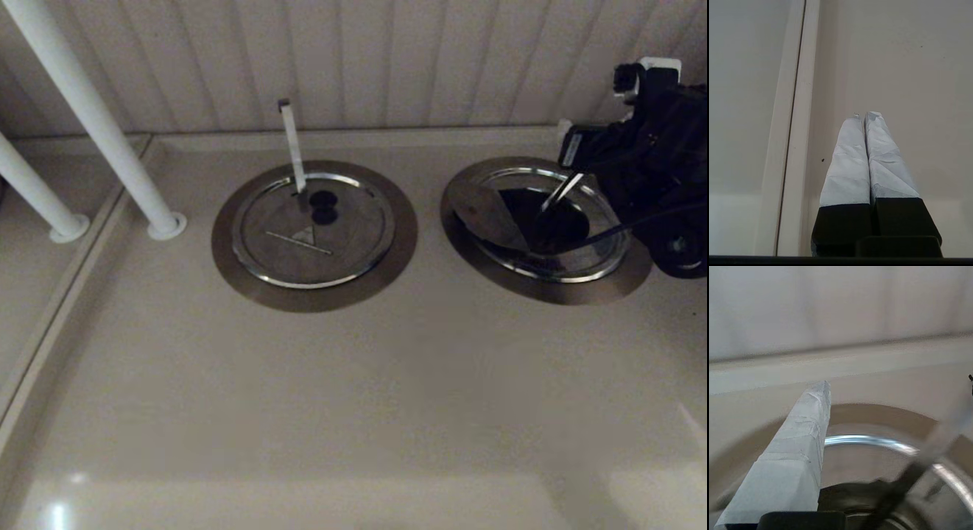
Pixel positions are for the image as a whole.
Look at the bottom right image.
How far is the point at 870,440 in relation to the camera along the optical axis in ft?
0.808

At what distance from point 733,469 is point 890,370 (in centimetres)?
19.4

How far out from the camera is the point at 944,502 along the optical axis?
0.674ft

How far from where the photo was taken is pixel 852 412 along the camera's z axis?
0.874 feet

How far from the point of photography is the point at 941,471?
221 millimetres

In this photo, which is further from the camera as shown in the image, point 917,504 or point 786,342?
point 786,342

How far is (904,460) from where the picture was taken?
0.233m

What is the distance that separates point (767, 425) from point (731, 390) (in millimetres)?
73

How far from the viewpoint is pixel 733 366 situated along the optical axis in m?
0.295

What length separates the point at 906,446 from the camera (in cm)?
24.0

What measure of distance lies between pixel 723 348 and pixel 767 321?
6.0 centimetres

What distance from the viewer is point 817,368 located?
0.303m

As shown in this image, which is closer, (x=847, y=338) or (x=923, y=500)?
(x=923, y=500)

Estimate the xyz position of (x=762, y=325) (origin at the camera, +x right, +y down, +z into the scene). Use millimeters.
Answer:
(-79, -76, 283)

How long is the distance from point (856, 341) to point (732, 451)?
0.571ft

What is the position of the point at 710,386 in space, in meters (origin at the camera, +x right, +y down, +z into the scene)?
(-0.139, -0.013, 0.303)
